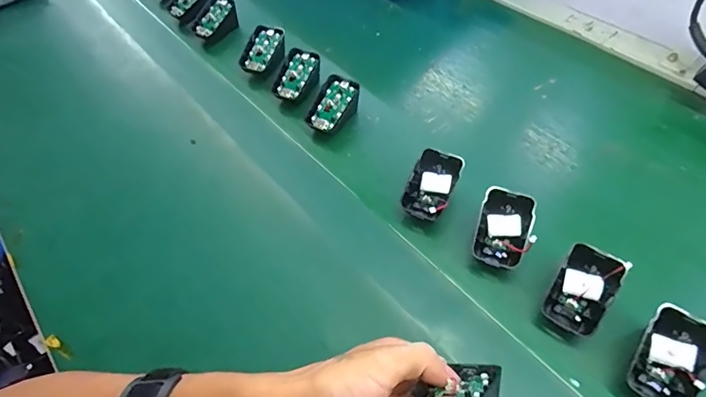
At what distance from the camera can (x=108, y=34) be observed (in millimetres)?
655

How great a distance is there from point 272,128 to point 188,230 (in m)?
0.158

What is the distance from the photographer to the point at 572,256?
0.357 meters

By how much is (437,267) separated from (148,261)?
11.68 inches

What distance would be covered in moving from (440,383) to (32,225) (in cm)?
44.8

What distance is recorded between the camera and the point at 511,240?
0.396 meters

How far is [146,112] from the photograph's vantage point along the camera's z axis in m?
0.513

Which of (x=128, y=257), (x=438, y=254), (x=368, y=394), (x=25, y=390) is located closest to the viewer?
(x=368, y=394)

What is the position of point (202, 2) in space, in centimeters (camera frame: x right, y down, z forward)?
(-22.4, -29.3, 64.6)

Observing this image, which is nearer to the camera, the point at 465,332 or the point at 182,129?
the point at 465,332

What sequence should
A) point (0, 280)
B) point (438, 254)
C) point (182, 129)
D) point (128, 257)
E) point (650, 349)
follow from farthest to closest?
point (0, 280)
point (182, 129)
point (128, 257)
point (438, 254)
point (650, 349)

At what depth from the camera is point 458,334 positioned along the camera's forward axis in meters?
0.360

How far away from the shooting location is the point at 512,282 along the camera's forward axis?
0.395m

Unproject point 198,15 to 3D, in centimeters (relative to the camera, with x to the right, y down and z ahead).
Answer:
(-23.1, -27.4, 64.8)

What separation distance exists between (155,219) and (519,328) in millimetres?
383

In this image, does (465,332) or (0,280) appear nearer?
(465,332)

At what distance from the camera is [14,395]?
0.961ft

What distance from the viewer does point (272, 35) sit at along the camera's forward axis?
0.577 m

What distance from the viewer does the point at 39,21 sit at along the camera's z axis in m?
0.683

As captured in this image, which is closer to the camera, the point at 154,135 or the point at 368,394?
the point at 368,394

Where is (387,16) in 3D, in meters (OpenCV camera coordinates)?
(0.053, -0.278, 0.659)

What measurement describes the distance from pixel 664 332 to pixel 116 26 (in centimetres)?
76.8

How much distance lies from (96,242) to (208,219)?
116 mm
